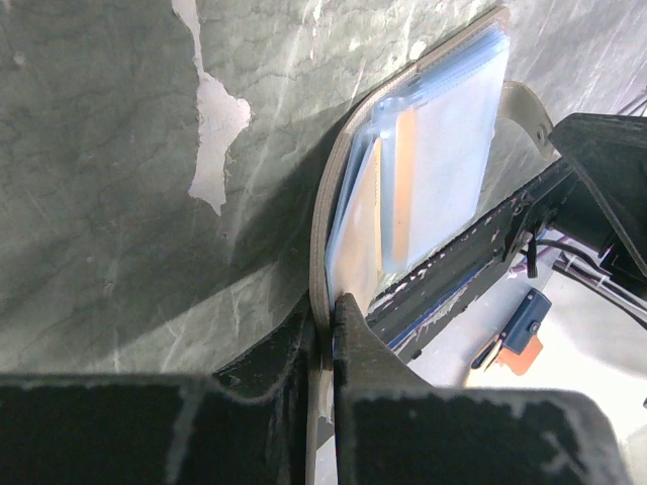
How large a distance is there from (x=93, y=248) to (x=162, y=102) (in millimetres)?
38

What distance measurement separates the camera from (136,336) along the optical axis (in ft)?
0.43

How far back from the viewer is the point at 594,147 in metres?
0.17

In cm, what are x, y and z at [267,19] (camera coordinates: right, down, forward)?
(-1.3, -5.3, 10.5)

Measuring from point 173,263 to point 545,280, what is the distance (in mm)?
761

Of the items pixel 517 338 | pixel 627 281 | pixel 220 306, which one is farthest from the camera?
pixel 517 338

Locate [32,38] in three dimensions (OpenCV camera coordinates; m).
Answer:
(-0.049, -0.035, 0.076)

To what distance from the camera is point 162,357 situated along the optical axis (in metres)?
0.14

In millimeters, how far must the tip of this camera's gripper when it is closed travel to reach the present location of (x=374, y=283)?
57

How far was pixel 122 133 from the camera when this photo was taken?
0.10 m

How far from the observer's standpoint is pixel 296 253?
0.17 meters

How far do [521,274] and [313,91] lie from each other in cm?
43.3

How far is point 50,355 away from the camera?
11.2cm

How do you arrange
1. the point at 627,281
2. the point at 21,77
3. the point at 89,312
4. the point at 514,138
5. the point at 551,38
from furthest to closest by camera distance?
the point at 627,281 → the point at 514,138 → the point at 551,38 → the point at 89,312 → the point at 21,77

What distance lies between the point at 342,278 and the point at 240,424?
0.11 meters

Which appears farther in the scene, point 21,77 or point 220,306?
point 220,306

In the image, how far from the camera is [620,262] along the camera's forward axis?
0.37 meters

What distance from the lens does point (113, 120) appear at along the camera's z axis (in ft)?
0.30

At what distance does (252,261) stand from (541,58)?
7.79 inches

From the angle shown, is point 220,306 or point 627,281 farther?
point 627,281

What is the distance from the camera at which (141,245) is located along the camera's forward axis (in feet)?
0.37

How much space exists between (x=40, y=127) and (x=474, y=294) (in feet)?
1.21

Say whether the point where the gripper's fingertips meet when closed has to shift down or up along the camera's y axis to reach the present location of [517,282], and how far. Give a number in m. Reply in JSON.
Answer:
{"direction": "down", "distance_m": 0.033}

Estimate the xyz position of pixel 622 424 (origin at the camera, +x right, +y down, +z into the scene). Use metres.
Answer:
(0.618, 0.377, 0.856)

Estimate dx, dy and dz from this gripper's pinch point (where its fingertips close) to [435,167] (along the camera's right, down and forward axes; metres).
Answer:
(0.045, -0.050, 0.034)

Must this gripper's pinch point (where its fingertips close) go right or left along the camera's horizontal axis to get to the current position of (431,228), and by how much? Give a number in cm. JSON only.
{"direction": "right", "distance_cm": 5.1}

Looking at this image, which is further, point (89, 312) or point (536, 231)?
point (536, 231)
